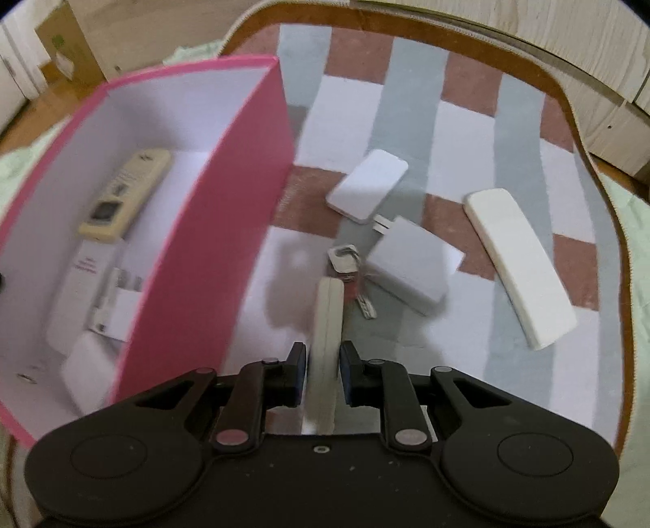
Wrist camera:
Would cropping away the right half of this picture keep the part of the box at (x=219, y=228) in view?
yes
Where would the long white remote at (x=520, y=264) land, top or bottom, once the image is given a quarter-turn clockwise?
bottom
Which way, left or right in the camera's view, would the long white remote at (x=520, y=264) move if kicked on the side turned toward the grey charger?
right
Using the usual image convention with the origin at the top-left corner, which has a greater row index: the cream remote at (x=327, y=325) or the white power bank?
the cream remote
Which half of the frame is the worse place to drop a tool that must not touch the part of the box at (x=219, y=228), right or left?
left
